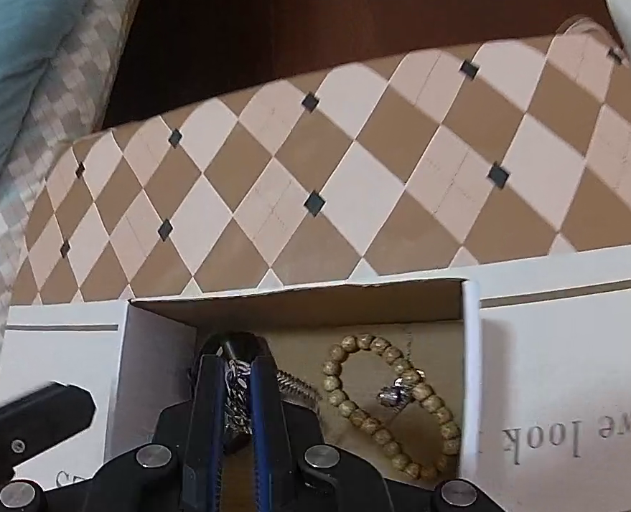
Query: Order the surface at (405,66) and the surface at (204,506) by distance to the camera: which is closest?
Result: The surface at (204,506)
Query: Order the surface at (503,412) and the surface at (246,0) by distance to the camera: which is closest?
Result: The surface at (503,412)
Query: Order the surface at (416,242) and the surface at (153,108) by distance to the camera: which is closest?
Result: The surface at (416,242)
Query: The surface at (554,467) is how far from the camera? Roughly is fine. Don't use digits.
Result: One hundred ninety-one millimetres
